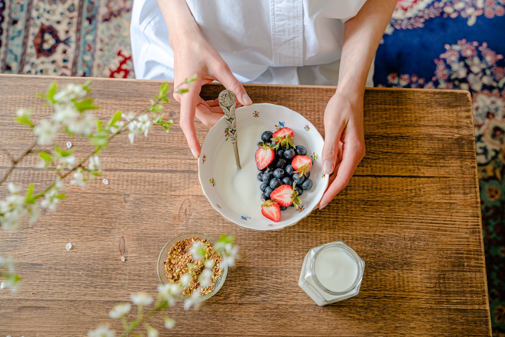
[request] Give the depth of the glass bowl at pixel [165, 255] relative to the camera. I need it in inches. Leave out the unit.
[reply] 30.0
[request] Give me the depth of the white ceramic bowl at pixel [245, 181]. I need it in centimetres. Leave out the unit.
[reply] 80.0
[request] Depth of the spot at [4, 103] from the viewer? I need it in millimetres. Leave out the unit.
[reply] 830
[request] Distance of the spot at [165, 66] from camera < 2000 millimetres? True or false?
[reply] true
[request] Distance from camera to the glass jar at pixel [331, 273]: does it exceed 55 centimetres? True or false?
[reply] true
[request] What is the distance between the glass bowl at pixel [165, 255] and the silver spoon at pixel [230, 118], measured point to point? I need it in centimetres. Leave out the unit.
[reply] 23.3
